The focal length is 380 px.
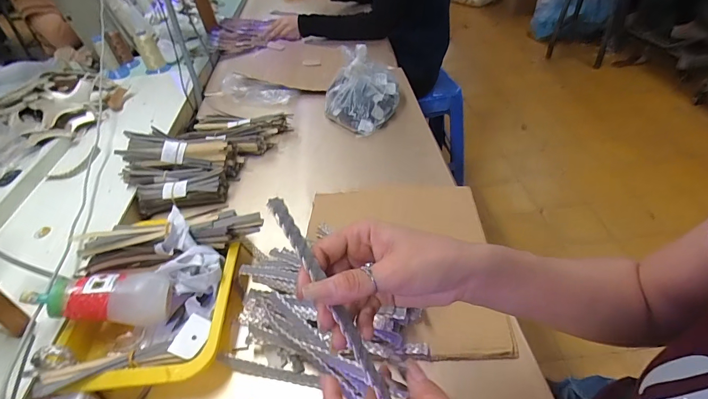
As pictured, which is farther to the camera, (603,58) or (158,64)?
(603,58)

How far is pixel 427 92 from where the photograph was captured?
147.2cm

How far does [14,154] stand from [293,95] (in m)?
0.553

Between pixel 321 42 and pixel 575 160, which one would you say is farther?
pixel 575 160

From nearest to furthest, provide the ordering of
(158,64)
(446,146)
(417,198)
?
1. (417,198)
2. (158,64)
3. (446,146)

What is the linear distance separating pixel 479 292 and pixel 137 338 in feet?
1.374

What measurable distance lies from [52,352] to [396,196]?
482 millimetres

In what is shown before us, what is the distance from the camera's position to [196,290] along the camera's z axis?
0.490m

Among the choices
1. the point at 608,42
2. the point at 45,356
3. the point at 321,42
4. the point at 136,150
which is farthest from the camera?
the point at 608,42

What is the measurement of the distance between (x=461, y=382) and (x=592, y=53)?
265.8 centimetres

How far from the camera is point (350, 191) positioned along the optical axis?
0.642 meters

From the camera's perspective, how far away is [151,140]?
0.702 m

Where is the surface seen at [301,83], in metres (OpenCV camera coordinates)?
(-0.153, -0.335, 1.102)

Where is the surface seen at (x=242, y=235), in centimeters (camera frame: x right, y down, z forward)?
(-15.9, 5.2, 54.0)

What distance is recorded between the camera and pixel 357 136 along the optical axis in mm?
767

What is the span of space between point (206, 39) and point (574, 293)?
1.286 meters

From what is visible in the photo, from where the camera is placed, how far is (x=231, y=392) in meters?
0.426

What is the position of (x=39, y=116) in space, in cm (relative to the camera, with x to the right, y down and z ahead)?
(-66.8, -17.6, 80.6)

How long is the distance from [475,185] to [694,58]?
1.444 meters

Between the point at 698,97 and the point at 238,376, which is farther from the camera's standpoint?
the point at 698,97

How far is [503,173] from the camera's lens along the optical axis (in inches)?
66.86

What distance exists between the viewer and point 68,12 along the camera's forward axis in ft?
3.625

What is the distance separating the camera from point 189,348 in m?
0.455
